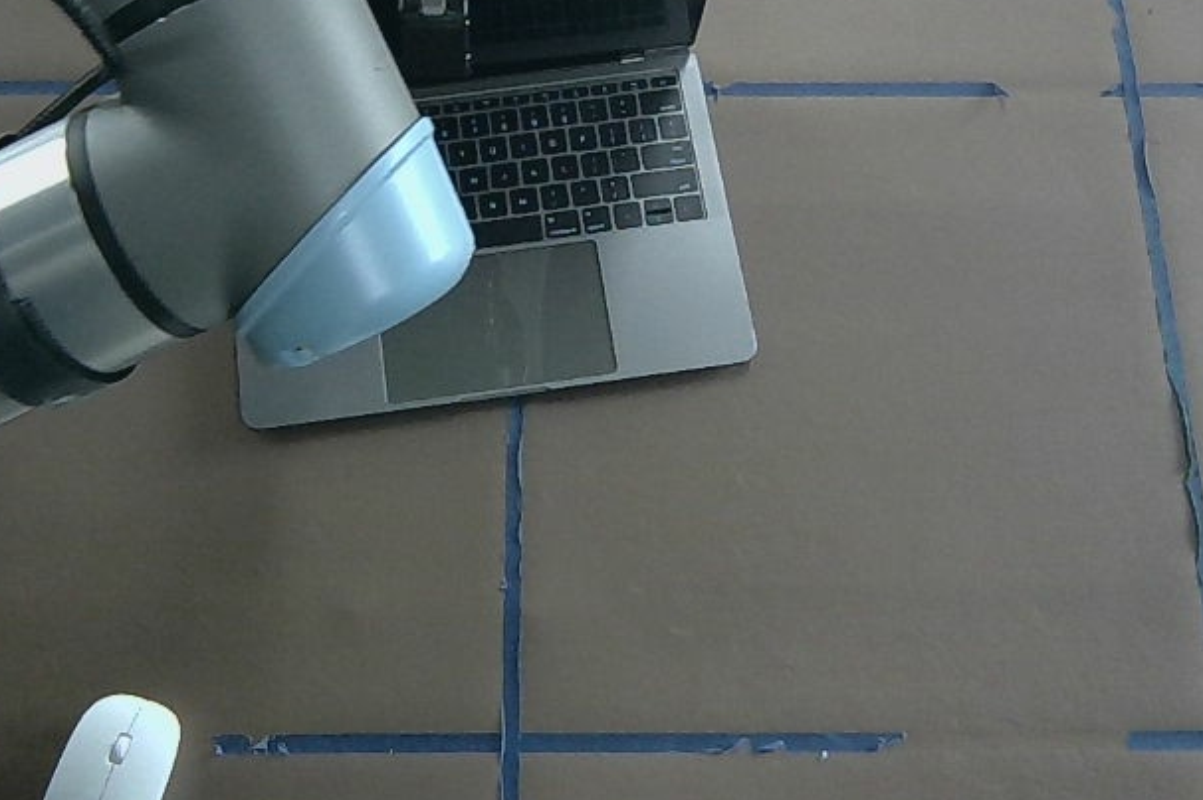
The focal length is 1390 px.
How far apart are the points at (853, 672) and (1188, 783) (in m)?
0.188
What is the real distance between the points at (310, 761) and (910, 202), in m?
0.486
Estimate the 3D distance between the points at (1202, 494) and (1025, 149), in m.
0.235
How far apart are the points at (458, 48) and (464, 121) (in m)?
0.051
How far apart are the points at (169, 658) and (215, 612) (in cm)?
3.4
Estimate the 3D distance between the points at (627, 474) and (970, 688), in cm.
22.2
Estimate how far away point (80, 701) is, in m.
0.757
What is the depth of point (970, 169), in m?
0.884
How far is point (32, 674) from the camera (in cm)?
76.4
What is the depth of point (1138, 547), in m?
0.795
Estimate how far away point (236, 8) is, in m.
0.372
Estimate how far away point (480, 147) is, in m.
0.870
